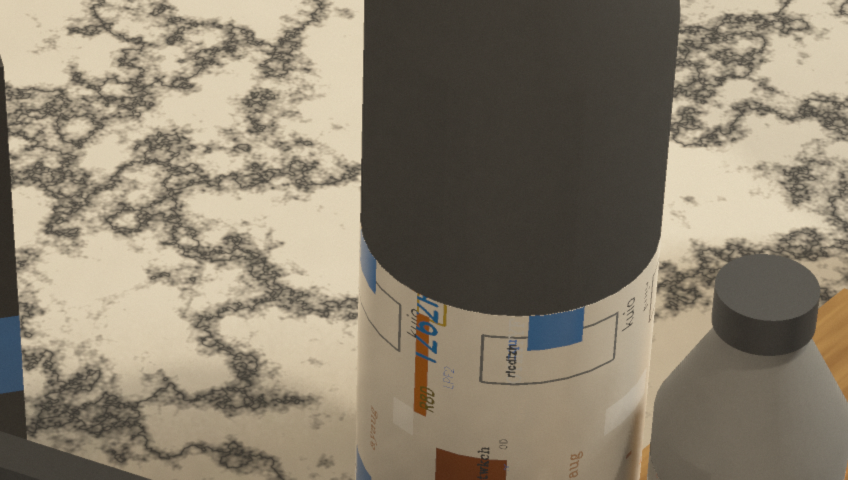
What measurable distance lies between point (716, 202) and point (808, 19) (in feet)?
0.419

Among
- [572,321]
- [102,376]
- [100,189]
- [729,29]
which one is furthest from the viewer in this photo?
[729,29]

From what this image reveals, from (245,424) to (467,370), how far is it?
0.642 ft

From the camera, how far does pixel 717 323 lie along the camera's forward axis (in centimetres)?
97.2

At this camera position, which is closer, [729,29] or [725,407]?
[725,407]

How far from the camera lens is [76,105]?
4.256 ft

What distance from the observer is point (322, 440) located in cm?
115.2

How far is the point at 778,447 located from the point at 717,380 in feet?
0.085

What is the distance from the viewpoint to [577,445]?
100.1 centimetres

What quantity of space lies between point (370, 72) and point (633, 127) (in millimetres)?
75

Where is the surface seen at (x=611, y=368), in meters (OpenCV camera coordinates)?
(0.054, 0.037, 0.990)

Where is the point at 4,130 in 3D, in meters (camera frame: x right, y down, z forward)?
(-0.128, -0.034, 1.045)

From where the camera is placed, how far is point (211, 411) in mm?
1162

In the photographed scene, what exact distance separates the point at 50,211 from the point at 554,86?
14.71 inches

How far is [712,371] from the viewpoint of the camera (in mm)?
979

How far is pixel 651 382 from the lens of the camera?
46.46 inches

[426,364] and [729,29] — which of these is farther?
[729,29]

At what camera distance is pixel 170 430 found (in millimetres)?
1154

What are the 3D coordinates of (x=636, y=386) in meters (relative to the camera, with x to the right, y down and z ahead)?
(0.063, 0.043, 1.010)

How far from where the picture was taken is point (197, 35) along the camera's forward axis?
4.380ft

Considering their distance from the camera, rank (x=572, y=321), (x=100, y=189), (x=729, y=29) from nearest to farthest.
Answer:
(x=572, y=321) < (x=100, y=189) < (x=729, y=29)

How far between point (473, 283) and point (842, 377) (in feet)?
0.866
